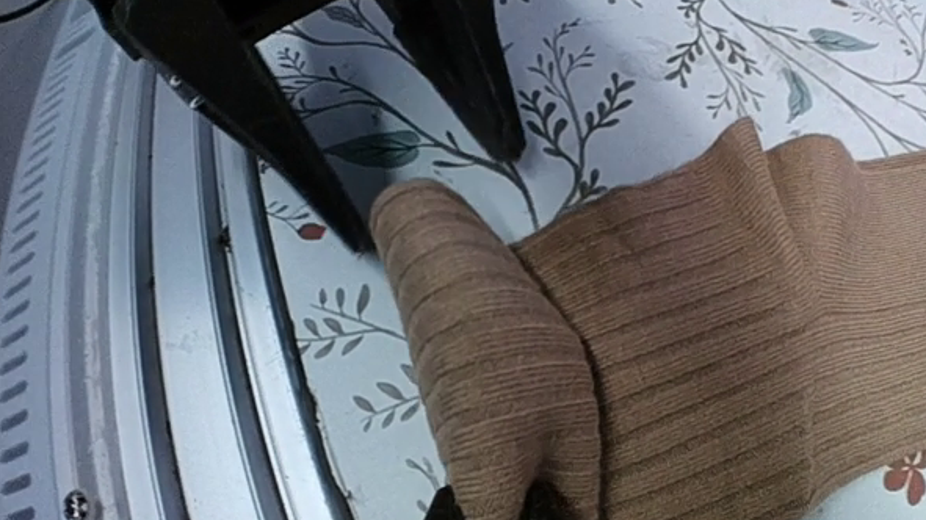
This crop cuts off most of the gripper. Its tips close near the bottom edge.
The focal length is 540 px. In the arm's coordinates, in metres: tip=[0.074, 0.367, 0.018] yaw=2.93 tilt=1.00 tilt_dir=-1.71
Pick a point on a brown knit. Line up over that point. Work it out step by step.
Brown knit: pixel (771, 314)
Spot straight below the gripper: (493, 506)
Offset right in the picture ~ 0.062 m
Offset up in the picture ~ 0.034 m
Picture right, in the arm's axes = (cos(yaw), sin(yaw)) = (cos(2.93), sin(2.93)) = (-0.978, 0.210)
Picture up, in the arm's axes = (-sin(yaw), cos(yaw)) = (-0.210, -0.978)
Move = offset right * picture right + offset up * picture up = 0.062 * (-0.978, 0.210) + 0.034 * (-0.210, -0.978) = (-0.068, -0.020) m
Goal = tip + move = (0.074, 0.367) + (-0.068, -0.020) = (0.006, 0.347) m
Length of the move = sqrt((-0.068)**2 + (-0.020)**2) = 0.071 m
Lined up before moving (within 0.02 m)? 0.071 >= 0.02, so no
